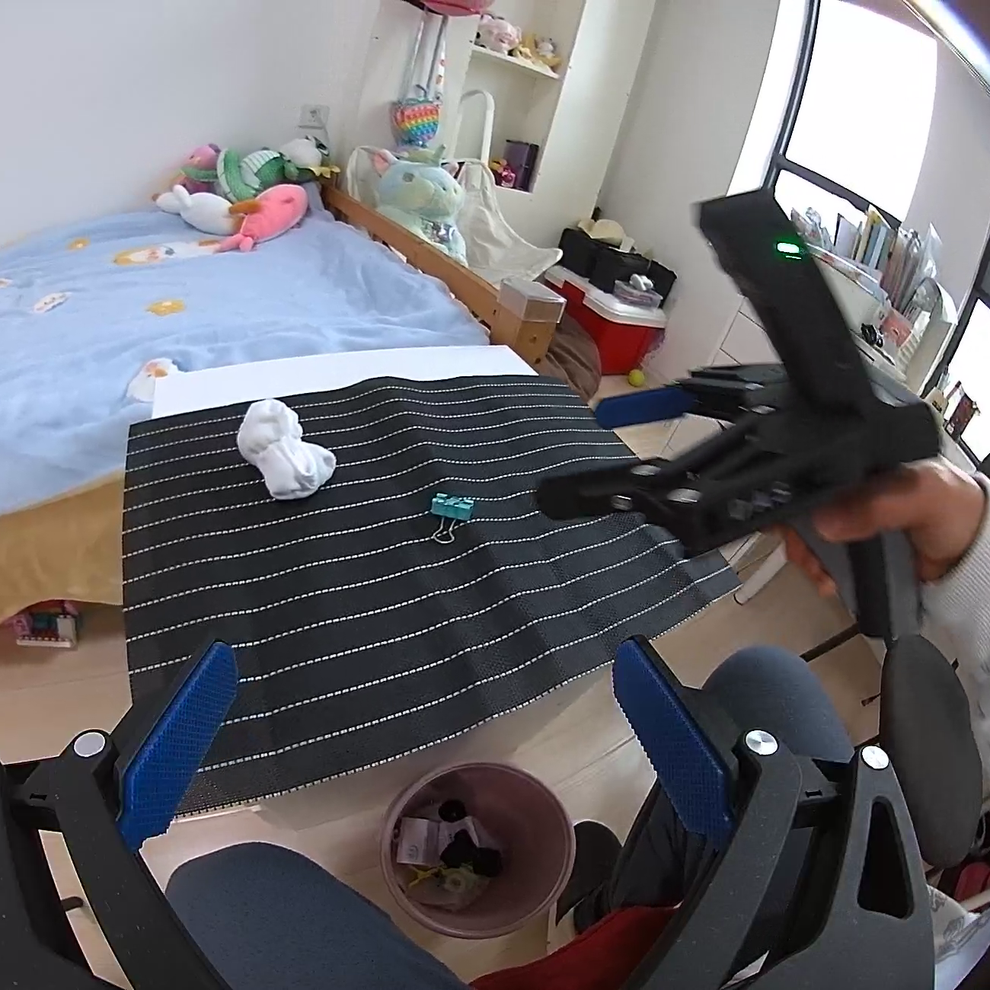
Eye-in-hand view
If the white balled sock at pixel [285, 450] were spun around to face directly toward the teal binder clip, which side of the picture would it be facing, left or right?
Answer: right
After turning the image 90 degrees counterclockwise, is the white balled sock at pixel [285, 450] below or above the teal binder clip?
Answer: below
